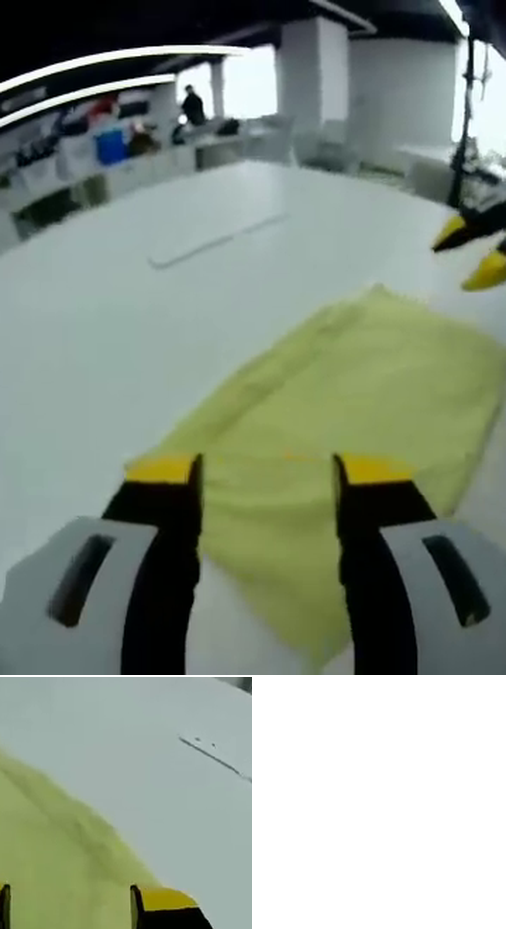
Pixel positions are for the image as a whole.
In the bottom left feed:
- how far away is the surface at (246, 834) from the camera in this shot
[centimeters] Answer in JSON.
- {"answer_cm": 32.4}
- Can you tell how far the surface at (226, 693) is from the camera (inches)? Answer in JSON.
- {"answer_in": 30.5}
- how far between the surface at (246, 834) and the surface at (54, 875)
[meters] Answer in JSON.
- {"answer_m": 0.246}
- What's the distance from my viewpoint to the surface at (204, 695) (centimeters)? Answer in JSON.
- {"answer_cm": 71.6}
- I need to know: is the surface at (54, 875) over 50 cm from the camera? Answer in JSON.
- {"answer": false}
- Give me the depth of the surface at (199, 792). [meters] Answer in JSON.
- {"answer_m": 0.369}
